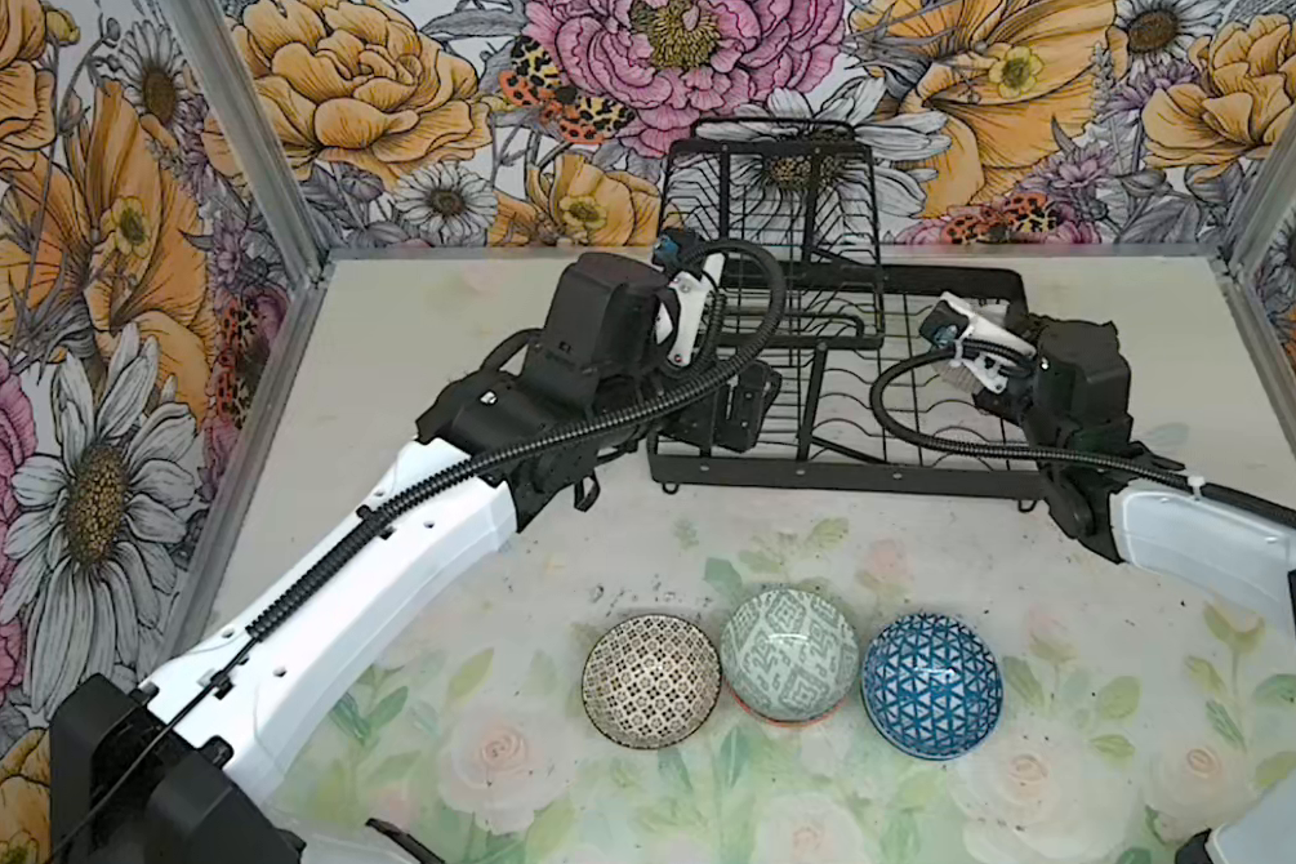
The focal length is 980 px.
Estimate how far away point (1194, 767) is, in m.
0.842
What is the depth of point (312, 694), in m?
0.449
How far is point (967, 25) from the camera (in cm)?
103.8
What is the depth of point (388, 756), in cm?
85.1
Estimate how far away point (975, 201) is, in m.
1.228
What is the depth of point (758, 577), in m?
0.961
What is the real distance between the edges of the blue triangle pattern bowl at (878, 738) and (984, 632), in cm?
12.7
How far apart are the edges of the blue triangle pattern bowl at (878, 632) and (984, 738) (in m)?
0.119
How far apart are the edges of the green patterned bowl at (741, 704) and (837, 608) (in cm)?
11.6
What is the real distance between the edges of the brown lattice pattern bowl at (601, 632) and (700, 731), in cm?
12.2
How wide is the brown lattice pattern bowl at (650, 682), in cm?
11.9
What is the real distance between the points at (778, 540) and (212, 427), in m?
0.623
